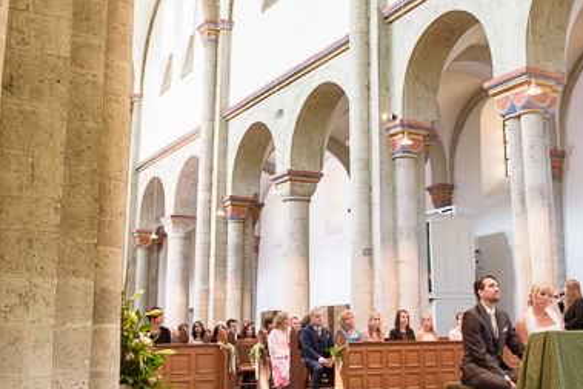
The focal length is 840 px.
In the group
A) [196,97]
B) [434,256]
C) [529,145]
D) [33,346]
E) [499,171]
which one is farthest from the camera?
[196,97]

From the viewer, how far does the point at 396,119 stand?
14.8 metres

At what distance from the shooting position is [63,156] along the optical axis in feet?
16.2

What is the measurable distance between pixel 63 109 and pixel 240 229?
51.1ft

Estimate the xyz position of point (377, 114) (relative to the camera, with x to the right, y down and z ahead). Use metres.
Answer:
(1.56, -1.45, 15.15)

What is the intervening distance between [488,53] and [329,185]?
766 centimetres

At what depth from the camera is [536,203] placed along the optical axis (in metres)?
11.6

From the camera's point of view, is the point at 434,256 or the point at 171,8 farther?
the point at 171,8

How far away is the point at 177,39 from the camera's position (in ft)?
85.3

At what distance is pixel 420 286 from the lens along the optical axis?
1435cm

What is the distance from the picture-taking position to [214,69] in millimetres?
22354

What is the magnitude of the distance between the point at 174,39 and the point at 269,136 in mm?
7289

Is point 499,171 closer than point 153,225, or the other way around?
point 499,171

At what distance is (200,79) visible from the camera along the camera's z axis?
23.8 meters

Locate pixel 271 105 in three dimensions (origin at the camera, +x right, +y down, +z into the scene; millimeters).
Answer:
(-451, -2077, 19589)

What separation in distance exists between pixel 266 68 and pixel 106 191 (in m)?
15.1

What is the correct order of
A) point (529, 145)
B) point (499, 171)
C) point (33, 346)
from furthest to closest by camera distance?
point (499, 171) → point (529, 145) → point (33, 346)

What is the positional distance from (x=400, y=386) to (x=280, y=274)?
44.9ft

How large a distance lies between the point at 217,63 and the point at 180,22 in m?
4.23

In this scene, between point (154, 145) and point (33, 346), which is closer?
point (33, 346)

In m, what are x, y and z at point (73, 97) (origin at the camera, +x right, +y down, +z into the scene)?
(-1.29, -0.58, 5.13)

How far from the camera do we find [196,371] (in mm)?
10989

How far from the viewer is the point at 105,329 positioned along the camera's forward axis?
5.23 meters
